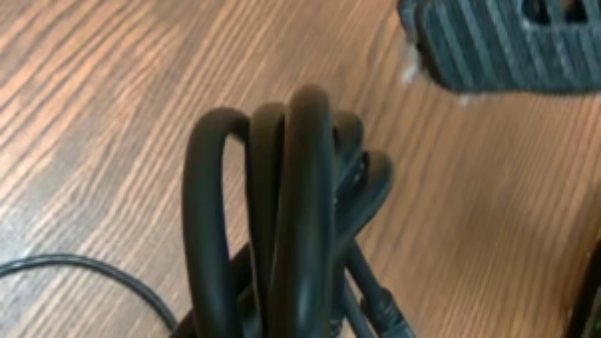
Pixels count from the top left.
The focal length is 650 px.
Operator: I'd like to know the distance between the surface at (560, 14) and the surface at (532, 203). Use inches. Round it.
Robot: 13
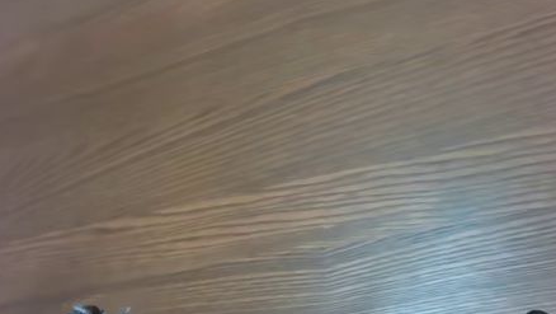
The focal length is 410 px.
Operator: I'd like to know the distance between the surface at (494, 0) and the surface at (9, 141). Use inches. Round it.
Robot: 26
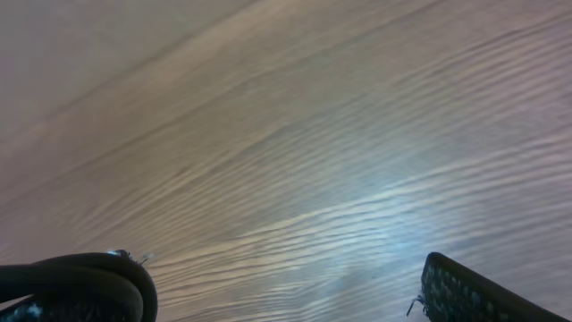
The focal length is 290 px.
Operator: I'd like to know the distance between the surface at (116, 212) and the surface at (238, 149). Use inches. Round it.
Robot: 9
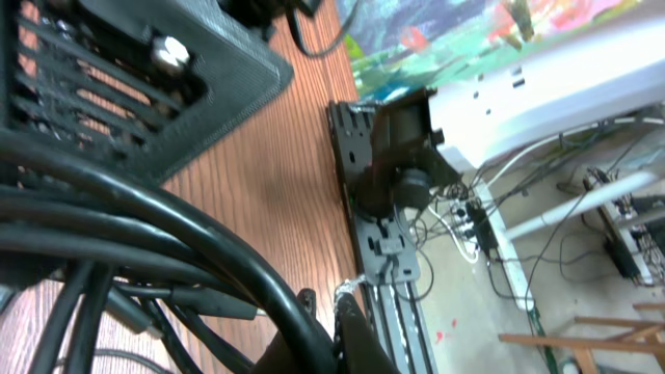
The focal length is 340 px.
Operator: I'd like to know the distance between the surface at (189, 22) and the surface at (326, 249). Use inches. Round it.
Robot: 13
